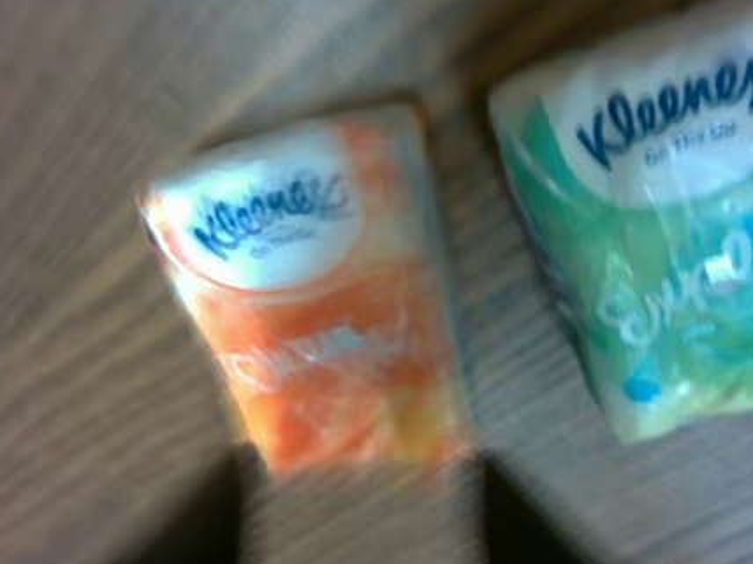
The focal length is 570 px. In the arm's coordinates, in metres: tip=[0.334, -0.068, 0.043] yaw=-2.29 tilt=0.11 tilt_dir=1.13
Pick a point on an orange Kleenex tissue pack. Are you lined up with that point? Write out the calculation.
Orange Kleenex tissue pack: pixel (292, 224)
Spot straight below the gripper: (386, 391)
Offset right in the image ≈ -0.017 m
Offset up in the image ≈ 0.037 m
Image right, in the arm's axes = (cos(yaw), sin(yaw)) = (cos(-2.29), sin(-2.29)) = (-0.659, -0.752)
Image up, in the arm's axes = (-sin(yaw), cos(yaw)) = (0.752, -0.659)
Move = offset right × image right + offset up × image up = -0.017 × (-0.659, -0.752) + 0.037 × (0.752, -0.659) = (0.039, -0.012) m
Goal = tip + move = (0.334, -0.068) + (0.039, -0.012) = (0.373, -0.080) m
Distance to move = √(0.039² + (-0.012)²) = 0.041 m
Lined up (within 0.02 m)? 0.041 ≥ 0.02, so no
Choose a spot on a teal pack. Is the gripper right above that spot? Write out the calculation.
Teal pack: pixel (690, 136)
Spot straight below the gripper: (386, 391)
Offset right in the image ≈ 0.045 m
Offset up in the image ≈ 0.054 m
Image right, in the arm's axes = (cos(yaw), sin(yaw)) = (cos(-2.29), sin(-2.29)) = (-0.659, -0.752)
Image up, in the arm's axes = (-sin(yaw), cos(yaw)) = (0.752, -0.659)
Move = offset right × image right + offset up × image up = 0.045 × (-0.659, -0.752) + 0.054 × (0.752, -0.659) = (0.011, -0.069) m
Goal = tip + move = (0.334, -0.068) + (0.011, -0.069) = (0.345, -0.137) m
Distance to move = √(0.011² + (-0.069)²) = 0.070 m
Lined up (within 0.02 m)? 0.070 ≥ 0.02, so no
